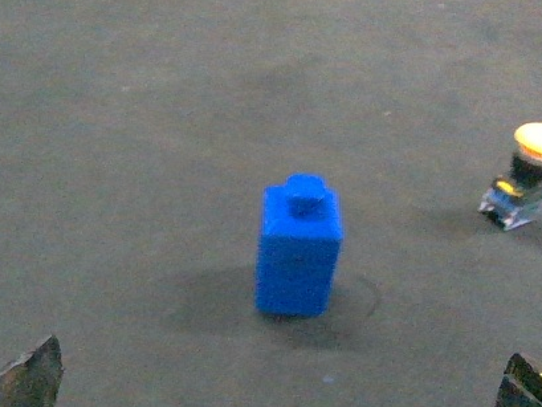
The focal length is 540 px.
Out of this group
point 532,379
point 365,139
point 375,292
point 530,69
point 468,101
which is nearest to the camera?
point 532,379

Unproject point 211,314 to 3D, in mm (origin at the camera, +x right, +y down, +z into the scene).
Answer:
(-40, 74, 349)

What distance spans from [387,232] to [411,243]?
20mm

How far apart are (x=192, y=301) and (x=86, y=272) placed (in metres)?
0.081

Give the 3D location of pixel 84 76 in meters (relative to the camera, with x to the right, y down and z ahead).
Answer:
(-0.218, -0.147, 0.624)

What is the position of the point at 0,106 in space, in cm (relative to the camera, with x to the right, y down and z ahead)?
(-28.2, -10.1, 54.9)

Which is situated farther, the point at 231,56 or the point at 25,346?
the point at 231,56

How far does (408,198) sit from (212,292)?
8.06 inches

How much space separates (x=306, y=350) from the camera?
0.334m

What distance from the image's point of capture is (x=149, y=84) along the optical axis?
61.8 centimetres

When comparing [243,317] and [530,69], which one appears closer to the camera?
[243,317]

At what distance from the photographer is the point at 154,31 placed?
75.5 cm

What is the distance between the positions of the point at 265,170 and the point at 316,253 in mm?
188

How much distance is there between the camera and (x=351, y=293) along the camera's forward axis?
1.236 feet

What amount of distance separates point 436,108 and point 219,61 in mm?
268

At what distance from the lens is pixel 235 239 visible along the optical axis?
1.356 ft

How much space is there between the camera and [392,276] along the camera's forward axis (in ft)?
1.295

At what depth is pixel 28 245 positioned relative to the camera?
387 millimetres

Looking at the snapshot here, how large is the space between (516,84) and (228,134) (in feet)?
1.311

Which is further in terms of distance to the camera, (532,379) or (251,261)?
(251,261)

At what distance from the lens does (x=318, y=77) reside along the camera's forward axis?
0.675 m

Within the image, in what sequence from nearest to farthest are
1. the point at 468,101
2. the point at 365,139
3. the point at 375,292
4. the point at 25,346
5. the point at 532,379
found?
the point at 532,379
the point at 25,346
the point at 375,292
the point at 365,139
the point at 468,101

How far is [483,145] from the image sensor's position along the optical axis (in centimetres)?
57.1
